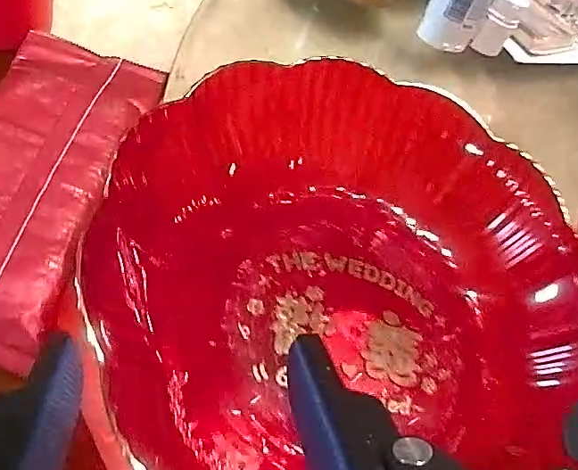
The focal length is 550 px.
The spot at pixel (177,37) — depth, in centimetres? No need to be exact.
Measured from the camera, the spot at pixel (177,37) is 31 centimetres away.
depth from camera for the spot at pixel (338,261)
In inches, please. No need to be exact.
Looking through the camera, the spot at pixel (338,261) is about 9 inches away.
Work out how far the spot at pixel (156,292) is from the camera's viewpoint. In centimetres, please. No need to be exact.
From the viewpoint of this photo, the spot at pixel (156,292) is 17 centimetres away.
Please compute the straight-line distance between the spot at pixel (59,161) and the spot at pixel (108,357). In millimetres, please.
A string stretched from the spot at pixel (59,161) to the spot at pixel (108,357) would measure 126 millimetres.
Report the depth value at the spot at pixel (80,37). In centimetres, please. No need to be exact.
In this image, the depth of the spot at pixel (80,37) is roughly 29 centimetres.
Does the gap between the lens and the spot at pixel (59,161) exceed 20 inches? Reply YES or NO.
NO
